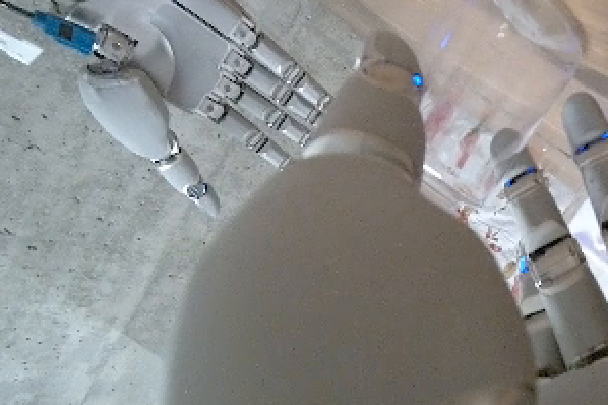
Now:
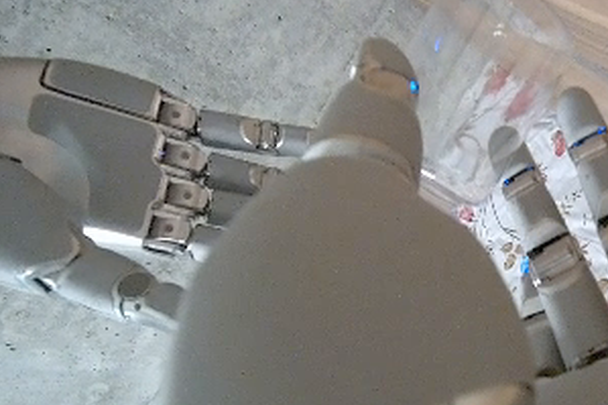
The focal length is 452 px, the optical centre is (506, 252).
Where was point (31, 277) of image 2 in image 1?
moved
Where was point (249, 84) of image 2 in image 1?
hidden
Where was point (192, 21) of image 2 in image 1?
hidden
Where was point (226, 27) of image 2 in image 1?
hidden
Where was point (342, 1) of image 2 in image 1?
[257, 9]
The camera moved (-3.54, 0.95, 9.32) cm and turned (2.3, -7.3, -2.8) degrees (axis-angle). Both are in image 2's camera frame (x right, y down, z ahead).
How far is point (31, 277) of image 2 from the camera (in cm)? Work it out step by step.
In image 1: it moved, so can't triangulate
Depth by eye ≈ 18.1 cm
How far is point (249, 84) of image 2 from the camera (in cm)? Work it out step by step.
In image 1: hidden, so can't triangulate
Depth by eye ≈ 69.6 cm
